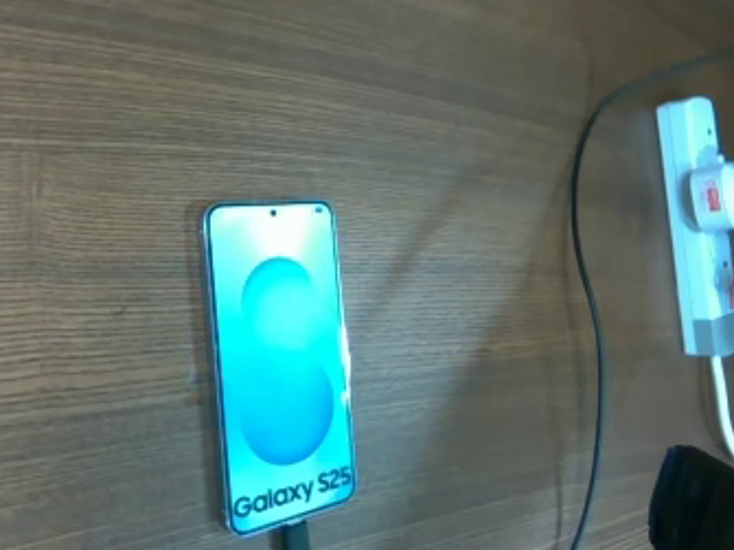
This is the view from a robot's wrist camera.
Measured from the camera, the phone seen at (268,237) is 32.5 cm away.
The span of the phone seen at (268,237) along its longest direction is 14.4 cm.
